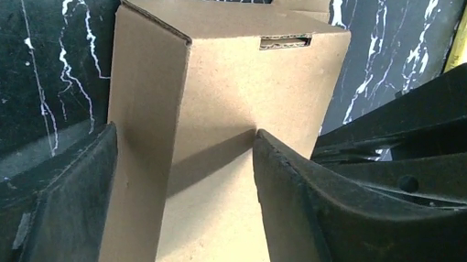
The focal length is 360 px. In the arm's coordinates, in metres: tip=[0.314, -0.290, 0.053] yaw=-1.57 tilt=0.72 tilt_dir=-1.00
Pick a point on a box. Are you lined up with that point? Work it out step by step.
Box: at (209, 71)
Going straight down, the gripper lands at: (183, 136)
Error right in the picture ≈ -0.002 m
Error up in the picture ≈ 0.037 m
Picture right, in the arm's axes = (cos(yaw), sin(yaw)) = (cos(-1.57), sin(-1.57)) = (0.001, -1.000)
Picture up, in the arm's axes = (-sin(yaw), cos(yaw)) = (1.000, 0.001)
Move = error right × picture right + error up × picture up = -0.002 × (0.001, -1.000) + 0.037 × (1.000, 0.001) = (0.037, 0.002) m
New position = tip + move = (0.314, -0.290) + (0.037, 0.002) = (0.351, -0.288) m
Distance to move = √(0.037² + 0.002²) = 0.037 m
Lined up (within 0.02 m)? 0.037 ≥ 0.02, so no
